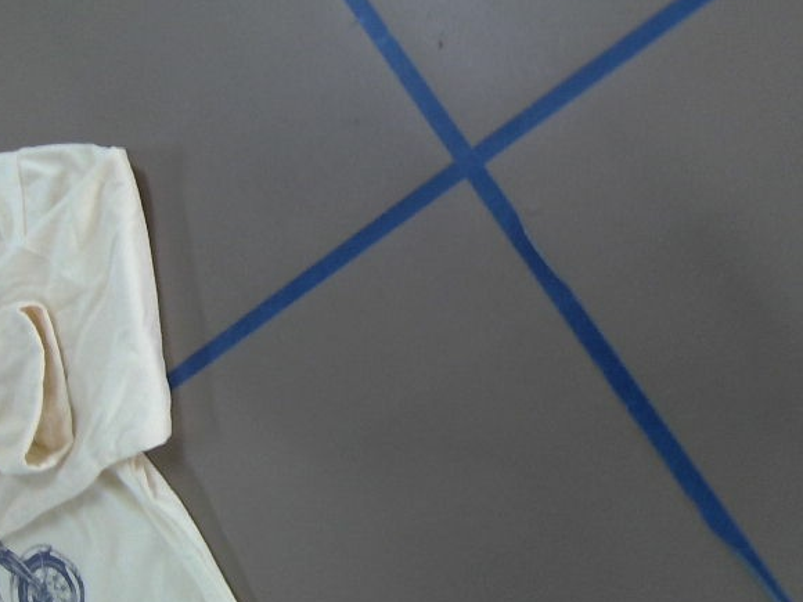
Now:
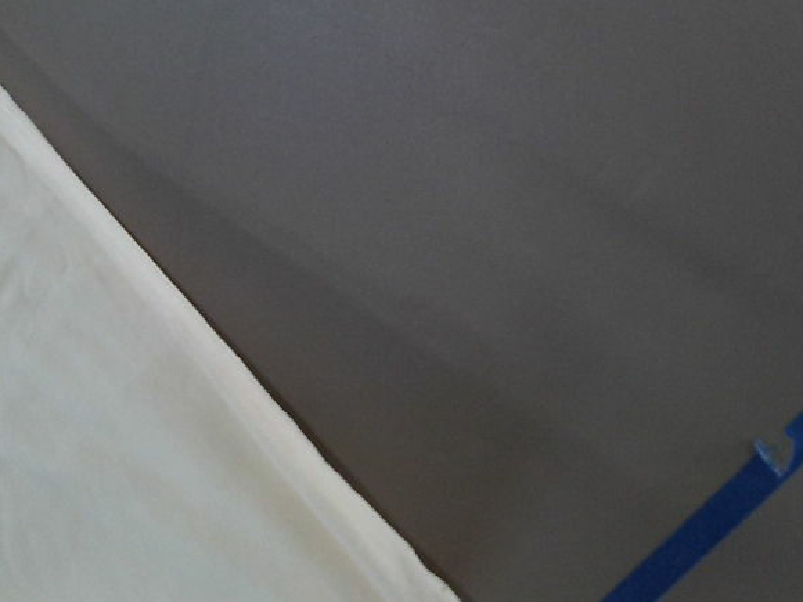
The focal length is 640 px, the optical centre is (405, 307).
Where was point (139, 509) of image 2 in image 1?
out of view
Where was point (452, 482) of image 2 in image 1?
out of view
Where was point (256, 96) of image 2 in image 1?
out of view
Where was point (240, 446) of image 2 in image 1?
out of view
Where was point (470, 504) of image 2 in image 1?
out of view
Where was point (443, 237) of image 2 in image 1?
out of view
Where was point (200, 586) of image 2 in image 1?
out of view
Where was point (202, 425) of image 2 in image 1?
out of view
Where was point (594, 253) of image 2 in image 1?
out of view
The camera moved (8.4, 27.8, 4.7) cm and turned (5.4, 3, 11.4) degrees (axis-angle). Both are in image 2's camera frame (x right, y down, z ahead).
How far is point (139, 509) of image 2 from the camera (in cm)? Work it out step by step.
Same point in image 1: out of view, so can't triangulate
Depth by eye ≈ 22.4 cm
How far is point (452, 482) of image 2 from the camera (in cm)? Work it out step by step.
Same point in image 1: out of view, so can't triangulate
Depth by eye ≈ 20.0 cm
